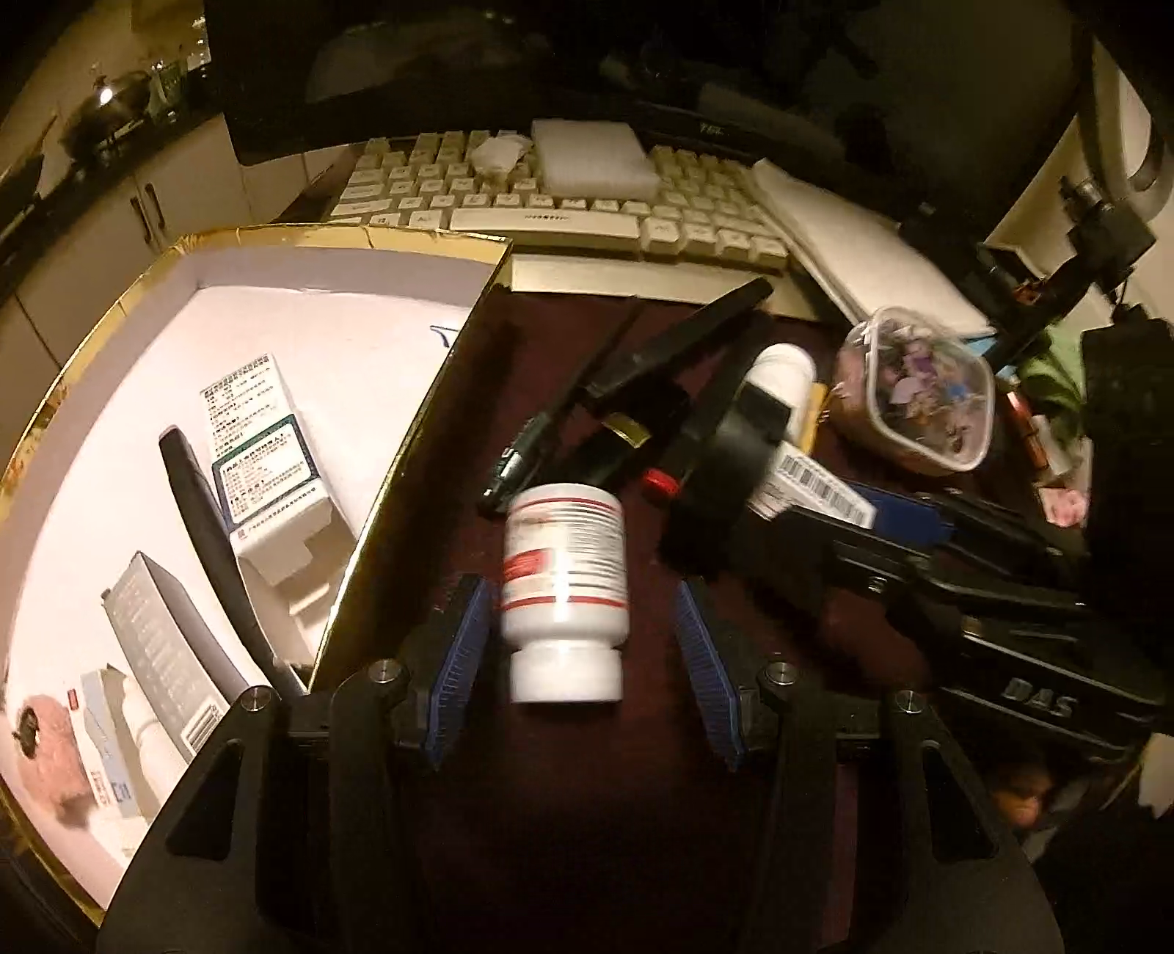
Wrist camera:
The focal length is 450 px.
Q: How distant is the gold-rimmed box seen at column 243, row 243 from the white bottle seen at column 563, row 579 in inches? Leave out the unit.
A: 9.9
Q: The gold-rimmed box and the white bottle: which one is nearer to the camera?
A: white bottle
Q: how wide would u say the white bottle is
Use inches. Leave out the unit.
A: 1.4
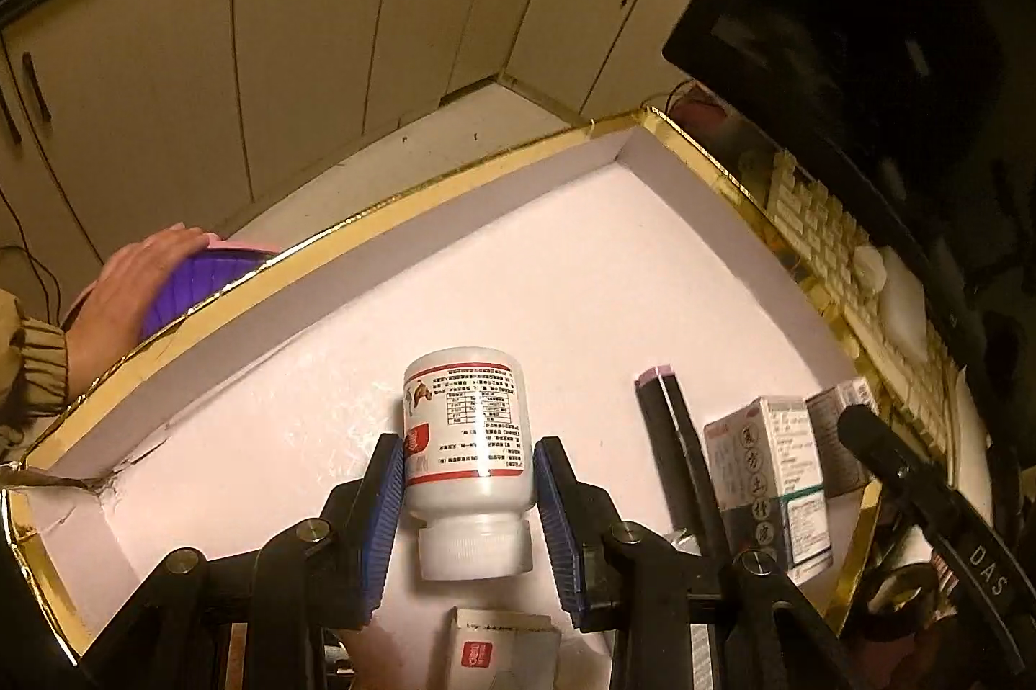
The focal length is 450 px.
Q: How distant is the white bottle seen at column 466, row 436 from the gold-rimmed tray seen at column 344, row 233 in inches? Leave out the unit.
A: 2.6
